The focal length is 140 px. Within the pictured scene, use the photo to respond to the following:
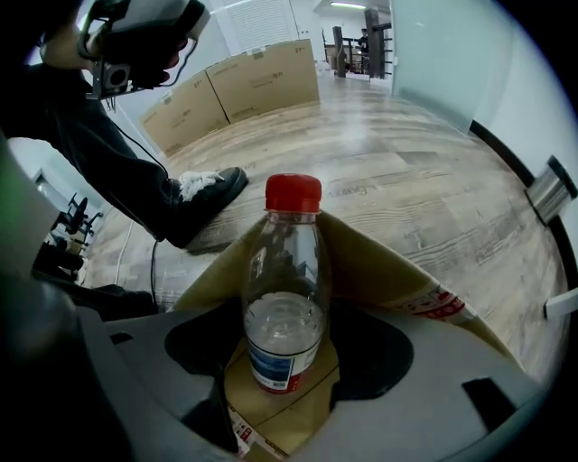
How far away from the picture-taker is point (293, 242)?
71 mm

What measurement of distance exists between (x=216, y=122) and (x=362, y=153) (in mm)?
1054

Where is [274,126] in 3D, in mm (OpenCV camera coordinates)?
(-68, -521, 578)

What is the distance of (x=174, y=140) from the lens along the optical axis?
0.81 m

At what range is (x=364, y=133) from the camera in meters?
0.40

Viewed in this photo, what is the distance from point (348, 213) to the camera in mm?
259

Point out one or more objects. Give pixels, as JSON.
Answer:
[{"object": "clear bottle", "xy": [284, 290]}]

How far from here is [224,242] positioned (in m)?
0.29

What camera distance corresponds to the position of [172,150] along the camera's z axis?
876mm

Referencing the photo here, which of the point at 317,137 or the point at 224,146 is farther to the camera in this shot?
the point at 224,146

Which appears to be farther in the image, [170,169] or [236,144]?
[170,169]

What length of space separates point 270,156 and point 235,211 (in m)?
0.24

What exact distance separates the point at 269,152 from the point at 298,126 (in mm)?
233

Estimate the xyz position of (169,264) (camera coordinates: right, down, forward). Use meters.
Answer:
(-0.331, 0.092, 0.307)

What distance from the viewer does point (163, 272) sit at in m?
0.30

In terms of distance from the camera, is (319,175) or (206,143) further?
(206,143)

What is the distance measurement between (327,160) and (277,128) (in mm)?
382

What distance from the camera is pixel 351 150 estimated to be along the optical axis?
0.36m
